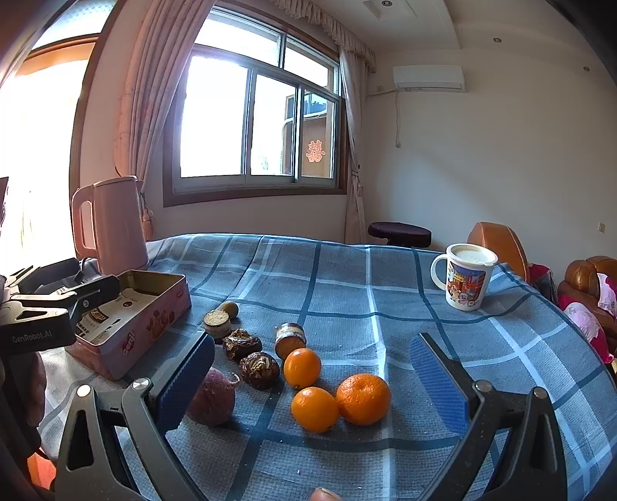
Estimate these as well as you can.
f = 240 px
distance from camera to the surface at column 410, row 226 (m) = 2.21
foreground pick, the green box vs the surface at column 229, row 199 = not visible
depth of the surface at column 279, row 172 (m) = 1.83
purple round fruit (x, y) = column 213, row 396
